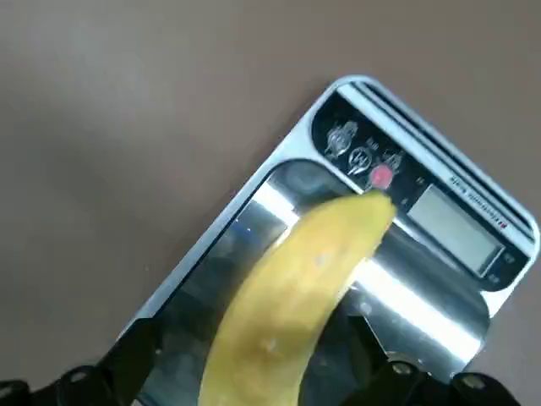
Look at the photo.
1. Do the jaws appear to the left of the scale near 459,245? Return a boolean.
True
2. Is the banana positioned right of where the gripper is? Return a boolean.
True
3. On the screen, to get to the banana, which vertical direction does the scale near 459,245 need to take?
Down.
